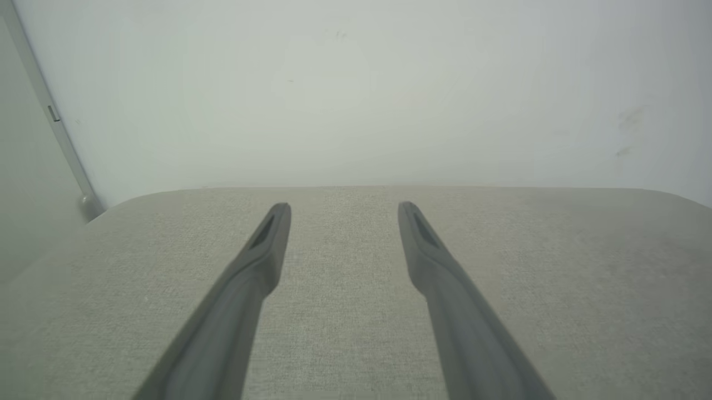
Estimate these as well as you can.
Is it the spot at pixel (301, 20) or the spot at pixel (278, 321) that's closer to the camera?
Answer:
the spot at pixel (278, 321)
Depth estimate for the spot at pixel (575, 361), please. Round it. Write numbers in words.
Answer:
twenty centimetres
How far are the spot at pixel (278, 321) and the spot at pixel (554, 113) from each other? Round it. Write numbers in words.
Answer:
seventy-three centimetres
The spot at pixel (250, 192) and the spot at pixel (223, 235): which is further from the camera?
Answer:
the spot at pixel (250, 192)
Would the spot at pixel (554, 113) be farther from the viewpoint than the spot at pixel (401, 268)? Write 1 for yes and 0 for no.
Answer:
1
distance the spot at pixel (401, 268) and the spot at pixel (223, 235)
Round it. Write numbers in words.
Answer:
twenty-three centimetres
